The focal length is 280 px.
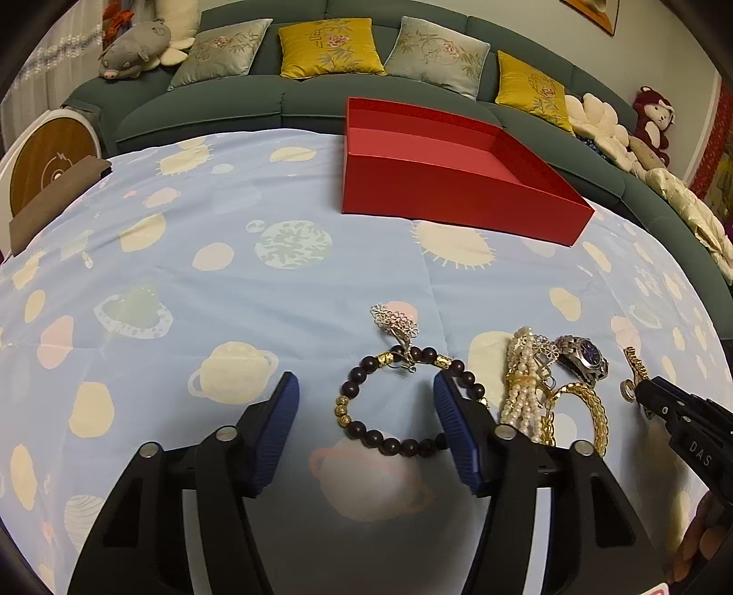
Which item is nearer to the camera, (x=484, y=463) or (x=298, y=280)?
(x=484, y=463)

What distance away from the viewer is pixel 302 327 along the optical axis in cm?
14.4

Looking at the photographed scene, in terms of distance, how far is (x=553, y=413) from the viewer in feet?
0.381

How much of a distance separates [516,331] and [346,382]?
109 mm

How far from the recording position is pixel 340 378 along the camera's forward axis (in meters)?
0.129

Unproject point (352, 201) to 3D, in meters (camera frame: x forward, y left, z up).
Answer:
(0.200, 0.012, 0.079)

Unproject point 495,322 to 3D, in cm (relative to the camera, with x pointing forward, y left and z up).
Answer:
(16.1, -7.8, -0.9)

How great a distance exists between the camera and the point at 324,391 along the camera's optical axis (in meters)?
0.124

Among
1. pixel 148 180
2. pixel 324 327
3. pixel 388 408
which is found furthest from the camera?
pixel 148 180

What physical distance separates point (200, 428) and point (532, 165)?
42.5 cm

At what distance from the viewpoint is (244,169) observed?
246 millimetres

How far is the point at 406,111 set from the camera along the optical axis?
0.331m

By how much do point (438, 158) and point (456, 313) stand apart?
0.248m

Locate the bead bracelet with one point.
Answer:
(403,403)

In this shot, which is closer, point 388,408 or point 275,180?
point 388,408

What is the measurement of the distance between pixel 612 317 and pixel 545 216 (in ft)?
0.364

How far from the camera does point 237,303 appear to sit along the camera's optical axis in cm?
14.7

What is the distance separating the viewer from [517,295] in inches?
7.07
